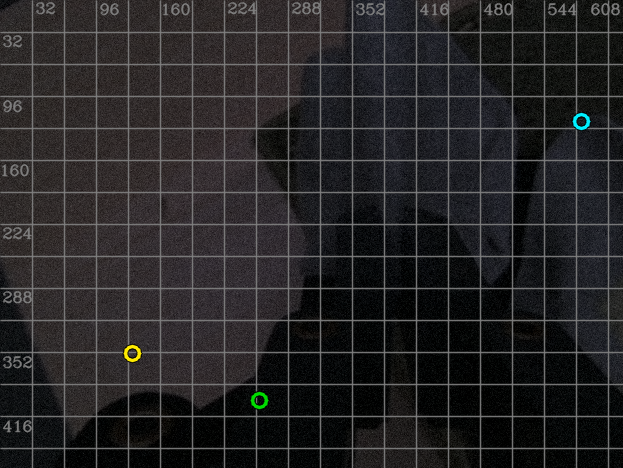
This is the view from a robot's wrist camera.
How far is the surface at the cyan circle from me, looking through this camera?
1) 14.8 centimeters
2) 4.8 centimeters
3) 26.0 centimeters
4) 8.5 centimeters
3
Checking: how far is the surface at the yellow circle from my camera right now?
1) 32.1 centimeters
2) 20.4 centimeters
1
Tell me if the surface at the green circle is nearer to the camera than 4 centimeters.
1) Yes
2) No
2
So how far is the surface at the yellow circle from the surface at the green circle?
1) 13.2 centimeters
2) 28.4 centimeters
2
